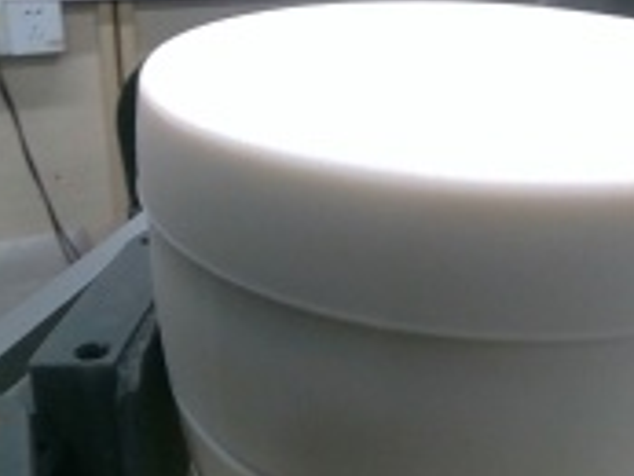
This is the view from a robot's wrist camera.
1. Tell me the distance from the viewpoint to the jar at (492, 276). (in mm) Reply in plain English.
The jar at (492, 276) lies at roughly 52 mm from the camera.
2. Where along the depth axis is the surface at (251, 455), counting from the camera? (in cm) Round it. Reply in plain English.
The distance from the camera to the surface at (251, 455) is 7 cm.
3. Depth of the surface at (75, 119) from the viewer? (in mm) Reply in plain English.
From the lens, the surface at (75, 119) is about 1472 mm away.
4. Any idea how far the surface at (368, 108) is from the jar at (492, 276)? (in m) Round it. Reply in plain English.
A straight line from the surface at (368, 108) to the jar at (492, 276) would be 0.02 m long.
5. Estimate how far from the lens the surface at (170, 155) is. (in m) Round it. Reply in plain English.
The camera is separated from the surface at (170, 155) by 0.06 m.
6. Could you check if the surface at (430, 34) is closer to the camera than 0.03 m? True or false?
False
